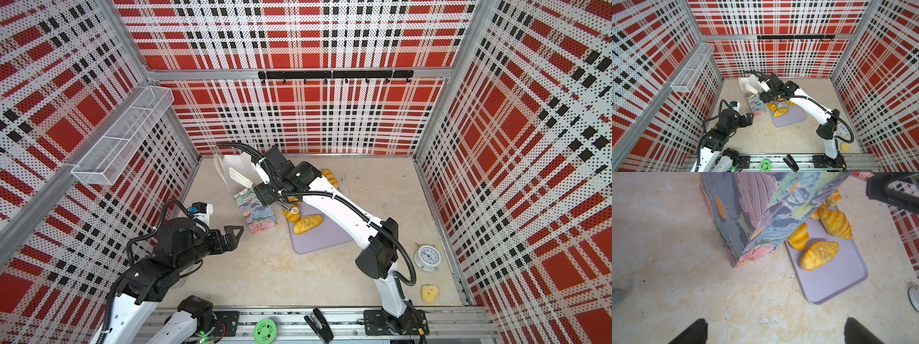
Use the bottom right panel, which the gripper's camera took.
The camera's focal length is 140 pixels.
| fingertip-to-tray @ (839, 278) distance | 380 millimetres |
